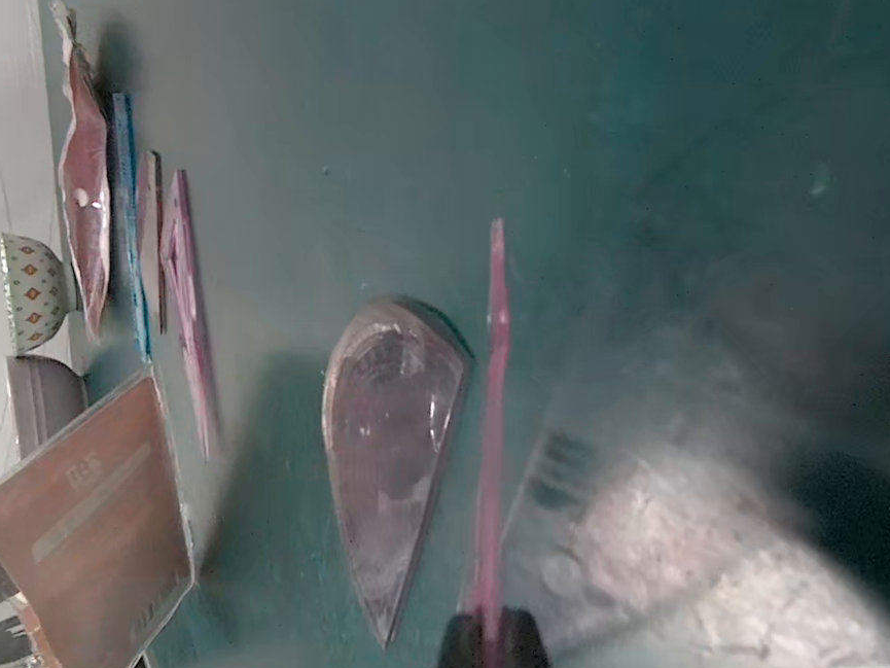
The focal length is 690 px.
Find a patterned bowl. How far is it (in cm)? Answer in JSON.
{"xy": [34, 271], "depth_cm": 69.5}
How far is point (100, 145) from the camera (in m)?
0.482
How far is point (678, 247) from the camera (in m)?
0.113
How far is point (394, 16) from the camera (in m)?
0.174
